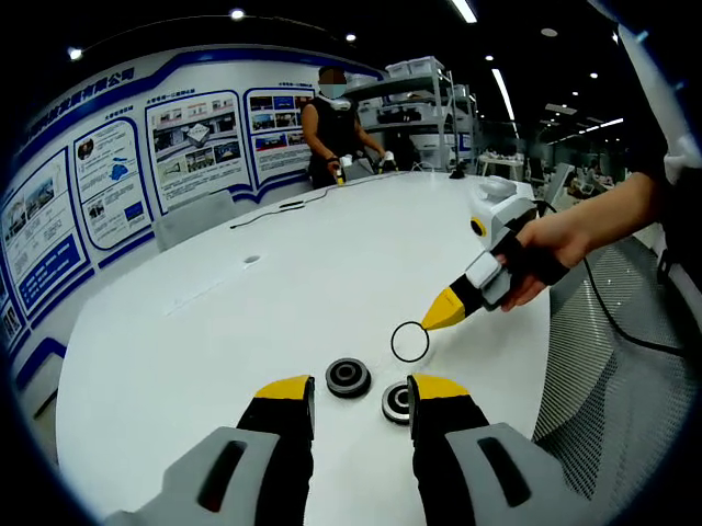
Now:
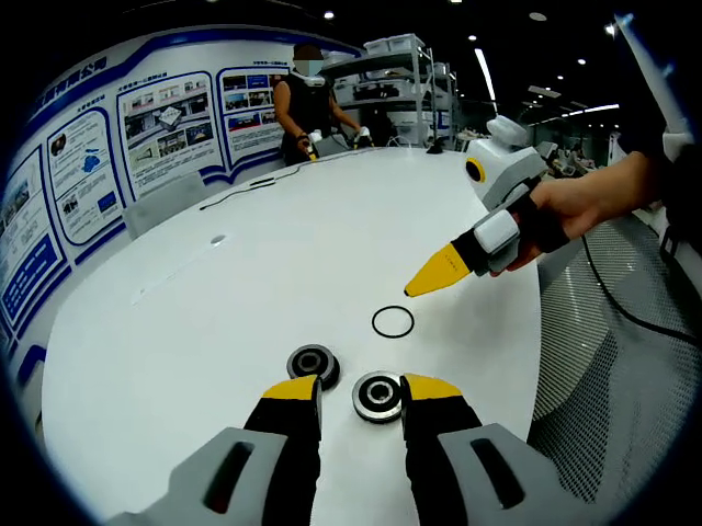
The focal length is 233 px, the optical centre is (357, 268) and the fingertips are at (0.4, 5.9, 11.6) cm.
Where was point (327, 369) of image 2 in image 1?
[360, 379]
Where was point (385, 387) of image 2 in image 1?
[409, 393]
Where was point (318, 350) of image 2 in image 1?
[353, 362]
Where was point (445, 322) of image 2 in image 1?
[460, 343]
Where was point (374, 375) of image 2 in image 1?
[401, 384]
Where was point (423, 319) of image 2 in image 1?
[438, 340]
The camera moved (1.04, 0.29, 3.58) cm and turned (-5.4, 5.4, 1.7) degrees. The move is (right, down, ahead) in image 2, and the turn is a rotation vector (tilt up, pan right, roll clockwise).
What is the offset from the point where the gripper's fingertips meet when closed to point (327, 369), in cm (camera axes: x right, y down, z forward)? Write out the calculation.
Same point in image 1: (360, 379)
Lens distortion: too large to triangulate
Estimated depth ≈ 17.6 cm
Right of the camera ≈ -2.5 cm
Down from the camera ≈ 8.2 cm
Offset = (right, down, depth) - fingertips = (-2.5, 8.2, 17.6) - (0.4, 5.9, 11.6) = (-2.9, 2.3, 6.0) cm
Between the fingers? no
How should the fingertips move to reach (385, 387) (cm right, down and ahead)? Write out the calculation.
Same point in image 1: (409, 393)
Lens distortion: too large to triangulate
Estimated depth ≈ 15.8 cm
Right of the camera ≈ 2.1 cm
Down from the camera ≈ 8.9 cm
Offset = (right, down, depth) - fingertips = (2.1, 8.9, 15.8) - (0.4, 5.9, 11.6) = (1.7, 3.0, 4.2) cm
Between the fingers? no
